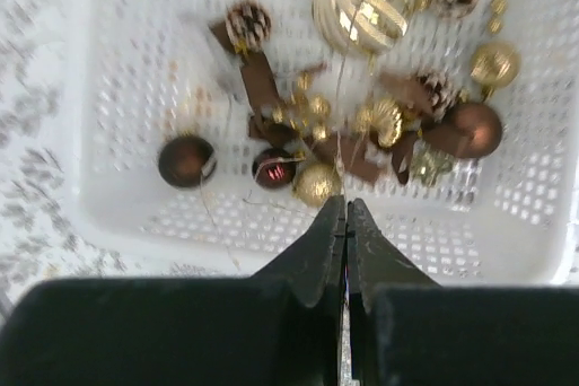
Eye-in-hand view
Measured from the camera, the brown ball at 474,119 is 334 mm away.
Width-wise, the pinecone at 248,20 comes in at 35 mm.
The gold ball at 318,183 has a depth from the camera of 357 mm.
